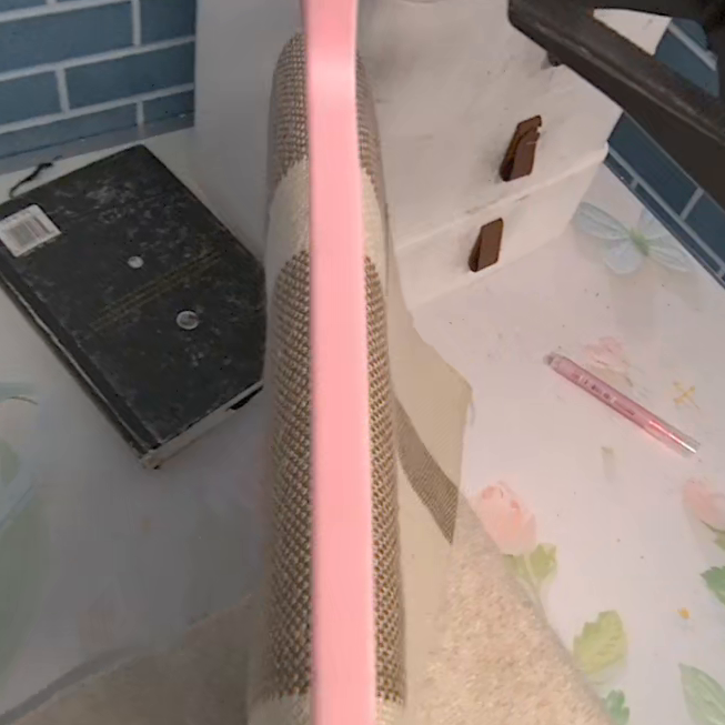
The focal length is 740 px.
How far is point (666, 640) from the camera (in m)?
0.471
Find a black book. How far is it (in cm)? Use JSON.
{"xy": [126, 302], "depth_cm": 49.5}
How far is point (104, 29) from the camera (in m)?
0.571
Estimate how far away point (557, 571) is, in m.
0.481
